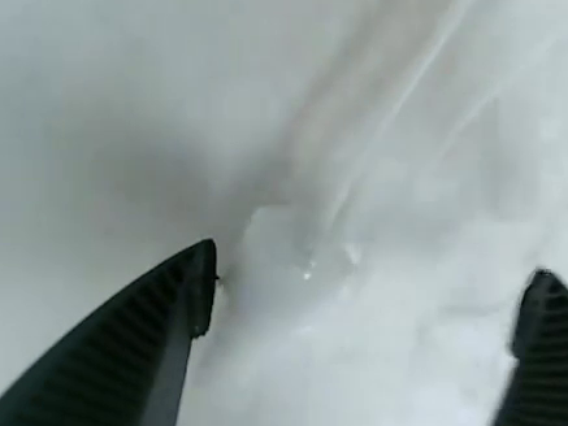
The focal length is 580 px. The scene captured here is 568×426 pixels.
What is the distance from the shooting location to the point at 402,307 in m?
0.142

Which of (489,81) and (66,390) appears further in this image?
(489,81)

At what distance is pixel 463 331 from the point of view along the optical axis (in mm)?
145

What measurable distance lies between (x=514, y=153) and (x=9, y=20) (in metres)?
0.110

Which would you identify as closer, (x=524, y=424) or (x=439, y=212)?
(x=524, y=424)

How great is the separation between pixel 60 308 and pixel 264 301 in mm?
50

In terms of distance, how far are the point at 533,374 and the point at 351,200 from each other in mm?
53

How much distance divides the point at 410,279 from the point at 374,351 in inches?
0.83

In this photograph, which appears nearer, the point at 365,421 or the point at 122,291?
the point at 122,291

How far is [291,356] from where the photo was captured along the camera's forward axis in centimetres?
14.7

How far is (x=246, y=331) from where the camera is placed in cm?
14.4

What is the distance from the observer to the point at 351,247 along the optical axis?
5.38 inches

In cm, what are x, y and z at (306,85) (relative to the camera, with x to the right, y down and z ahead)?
(0.5, -2.7, 12.3)

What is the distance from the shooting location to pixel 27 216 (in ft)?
0.438

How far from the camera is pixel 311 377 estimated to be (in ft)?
0.490

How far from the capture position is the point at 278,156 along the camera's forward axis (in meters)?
0.129

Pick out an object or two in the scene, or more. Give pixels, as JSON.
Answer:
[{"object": "clear bottle", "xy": [355, 138]}]

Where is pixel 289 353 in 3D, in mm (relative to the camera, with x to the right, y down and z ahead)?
(1, 35, 147)
